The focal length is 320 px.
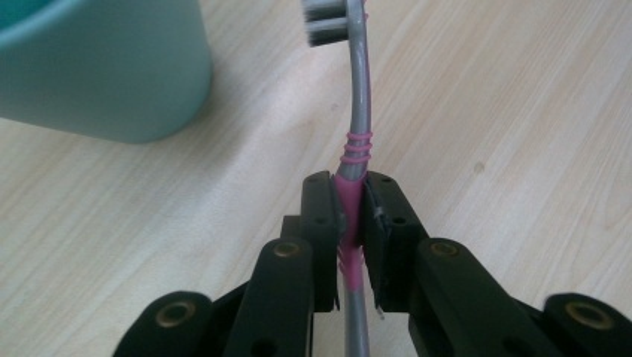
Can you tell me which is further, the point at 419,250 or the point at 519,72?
the point at 519,72

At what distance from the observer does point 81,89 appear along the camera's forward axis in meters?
0.079

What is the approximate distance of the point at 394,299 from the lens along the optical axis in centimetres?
8.1

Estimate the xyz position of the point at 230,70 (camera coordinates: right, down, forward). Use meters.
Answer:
(-0.043, -0.055, 0.163)

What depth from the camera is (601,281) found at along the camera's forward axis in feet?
0.593

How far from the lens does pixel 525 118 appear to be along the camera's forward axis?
0.183 m

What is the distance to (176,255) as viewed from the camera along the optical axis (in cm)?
15.2

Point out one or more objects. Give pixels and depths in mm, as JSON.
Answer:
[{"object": "cup", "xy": [105, 67], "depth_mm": 77}, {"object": "toothbrush", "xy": [359, 149], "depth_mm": 96}]

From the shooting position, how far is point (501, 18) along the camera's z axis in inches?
7.34

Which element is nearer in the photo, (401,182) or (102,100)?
(102,100)

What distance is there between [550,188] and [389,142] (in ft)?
0.320

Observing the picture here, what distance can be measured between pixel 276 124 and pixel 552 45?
0.170 metres

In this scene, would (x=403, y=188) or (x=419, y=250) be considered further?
(x=403, y=188)

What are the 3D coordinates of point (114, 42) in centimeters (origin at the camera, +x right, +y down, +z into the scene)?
(-4.6, -3.1, 7.3)

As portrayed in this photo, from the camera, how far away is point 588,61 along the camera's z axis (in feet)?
0.630

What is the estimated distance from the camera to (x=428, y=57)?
0.178 meters

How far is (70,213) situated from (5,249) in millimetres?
30

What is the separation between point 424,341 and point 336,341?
0.101 metres
